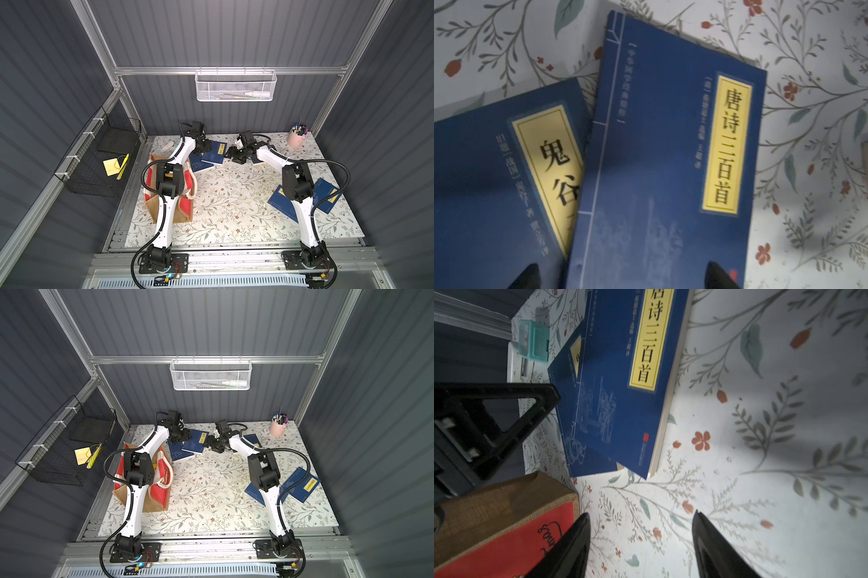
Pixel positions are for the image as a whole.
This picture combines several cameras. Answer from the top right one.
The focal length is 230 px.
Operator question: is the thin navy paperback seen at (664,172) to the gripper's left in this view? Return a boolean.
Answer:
False
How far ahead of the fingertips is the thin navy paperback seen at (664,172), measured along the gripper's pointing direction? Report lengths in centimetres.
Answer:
Around 6 cm
